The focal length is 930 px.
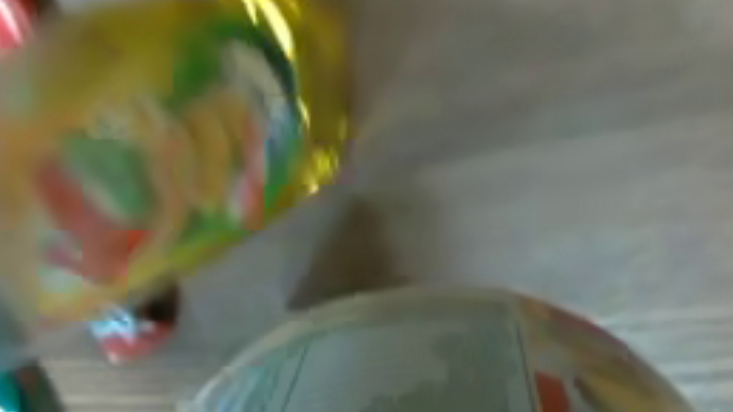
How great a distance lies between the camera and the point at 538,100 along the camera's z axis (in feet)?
0.736

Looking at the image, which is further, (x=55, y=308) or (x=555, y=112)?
(x=555, y=112)

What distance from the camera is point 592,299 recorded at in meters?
0.236

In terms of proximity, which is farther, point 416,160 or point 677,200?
point 416,160

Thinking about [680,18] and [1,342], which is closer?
[1,342]

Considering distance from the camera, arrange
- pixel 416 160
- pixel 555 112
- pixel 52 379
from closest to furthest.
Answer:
pixel 555 112 → pixel 416 160 → pixel 52 379

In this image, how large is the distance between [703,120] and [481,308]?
128mm

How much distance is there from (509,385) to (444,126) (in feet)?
0.527

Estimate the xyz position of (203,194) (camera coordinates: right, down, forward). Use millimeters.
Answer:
(-35, -2, 205)

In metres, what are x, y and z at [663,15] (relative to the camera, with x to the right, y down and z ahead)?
(0.066, -0.042, 0.203)

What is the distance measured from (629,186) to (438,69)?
0.183 feet

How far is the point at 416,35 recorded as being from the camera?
23.5 centimetres

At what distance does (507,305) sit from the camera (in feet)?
0.327

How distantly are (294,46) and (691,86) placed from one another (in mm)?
96

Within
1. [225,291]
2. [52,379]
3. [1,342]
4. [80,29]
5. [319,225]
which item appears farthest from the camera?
[52,379]

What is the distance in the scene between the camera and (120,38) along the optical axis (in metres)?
0.199

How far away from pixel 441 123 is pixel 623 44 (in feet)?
0.170

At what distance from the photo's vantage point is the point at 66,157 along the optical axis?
6.86 inches

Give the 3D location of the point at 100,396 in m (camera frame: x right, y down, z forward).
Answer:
(-0.101, 0.073, 0.355)

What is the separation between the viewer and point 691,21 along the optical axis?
0.656 feet

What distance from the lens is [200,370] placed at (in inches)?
12.65

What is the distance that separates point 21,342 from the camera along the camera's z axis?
18.0cm

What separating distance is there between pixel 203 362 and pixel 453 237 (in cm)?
11.4
